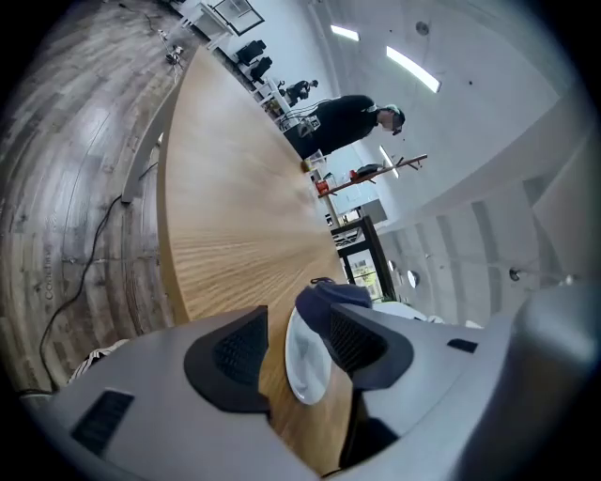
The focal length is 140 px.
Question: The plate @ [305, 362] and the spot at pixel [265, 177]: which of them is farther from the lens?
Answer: The spot at pixel [265, 177] is the more distant one.

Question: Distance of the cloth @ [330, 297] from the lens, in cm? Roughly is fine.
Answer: It's about 12 cm away.

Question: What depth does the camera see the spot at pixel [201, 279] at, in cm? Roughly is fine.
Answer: 9 cm or so.

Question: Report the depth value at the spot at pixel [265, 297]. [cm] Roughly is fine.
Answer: It's about 15 cm away.

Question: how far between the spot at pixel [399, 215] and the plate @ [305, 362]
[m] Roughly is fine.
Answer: I'd say 5.54 m.

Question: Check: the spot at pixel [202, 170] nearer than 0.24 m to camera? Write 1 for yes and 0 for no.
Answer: 1

